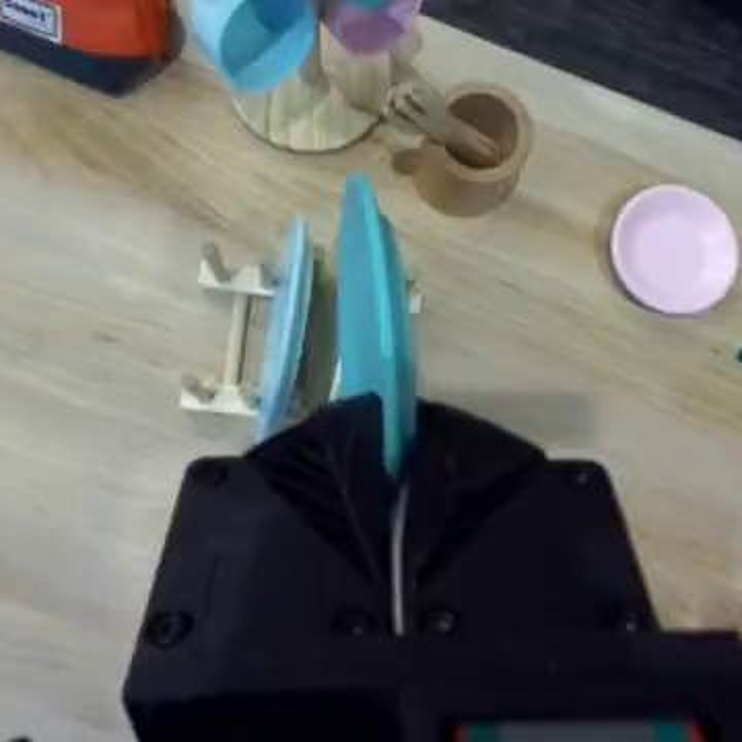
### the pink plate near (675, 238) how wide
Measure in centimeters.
7.6

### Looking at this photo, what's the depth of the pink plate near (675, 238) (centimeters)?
46.0

